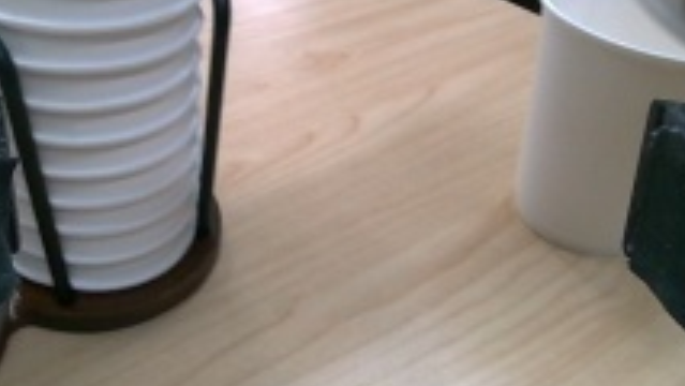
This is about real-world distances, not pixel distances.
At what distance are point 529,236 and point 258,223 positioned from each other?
0.126 metres

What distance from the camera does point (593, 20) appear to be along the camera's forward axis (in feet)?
1.073

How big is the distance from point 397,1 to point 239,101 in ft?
0.640

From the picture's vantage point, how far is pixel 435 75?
0.456 meters

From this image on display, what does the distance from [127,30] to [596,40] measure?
0.576 ft

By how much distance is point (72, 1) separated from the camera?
194mm

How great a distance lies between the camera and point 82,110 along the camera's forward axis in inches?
8.50

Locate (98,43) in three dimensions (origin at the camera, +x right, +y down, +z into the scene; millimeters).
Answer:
(-76, -46, 206)

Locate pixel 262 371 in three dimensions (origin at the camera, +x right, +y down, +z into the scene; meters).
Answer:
(-0.031, 0.066, 0.268)

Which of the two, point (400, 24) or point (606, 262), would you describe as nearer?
point (606, 262)

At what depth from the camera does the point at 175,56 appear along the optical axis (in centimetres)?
23.1

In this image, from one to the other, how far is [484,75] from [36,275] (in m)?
0.308

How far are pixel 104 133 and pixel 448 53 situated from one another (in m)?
0.309

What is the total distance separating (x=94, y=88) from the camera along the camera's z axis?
214 millimetres

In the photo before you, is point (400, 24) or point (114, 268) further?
point (400, 24)

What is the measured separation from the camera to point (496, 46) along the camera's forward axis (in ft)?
1.629

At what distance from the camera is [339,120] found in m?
0.405

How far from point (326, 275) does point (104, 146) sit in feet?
0.394

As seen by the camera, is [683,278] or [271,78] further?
[271,78]

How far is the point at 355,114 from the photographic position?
1.354ft

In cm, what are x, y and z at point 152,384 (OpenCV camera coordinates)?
(-7.0, 7.0, 25.7)

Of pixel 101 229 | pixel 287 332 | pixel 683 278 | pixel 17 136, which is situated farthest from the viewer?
pixel 287 332

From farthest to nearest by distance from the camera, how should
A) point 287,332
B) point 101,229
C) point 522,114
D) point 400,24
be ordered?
point 400,24 > point 522,114 > point 287,332 > point 101,229
